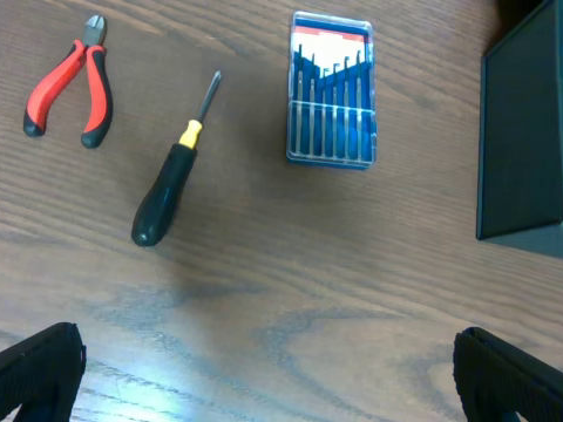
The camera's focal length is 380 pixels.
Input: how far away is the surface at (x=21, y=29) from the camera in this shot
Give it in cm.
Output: 28.6 cm
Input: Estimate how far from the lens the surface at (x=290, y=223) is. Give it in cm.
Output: 29.0 cm
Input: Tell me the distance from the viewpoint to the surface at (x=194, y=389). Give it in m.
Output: 0.250 m
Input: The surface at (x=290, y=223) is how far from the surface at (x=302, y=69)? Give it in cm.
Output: 12.9 cm
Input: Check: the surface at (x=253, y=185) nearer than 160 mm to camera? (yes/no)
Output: no
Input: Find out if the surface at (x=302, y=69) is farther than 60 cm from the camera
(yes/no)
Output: no
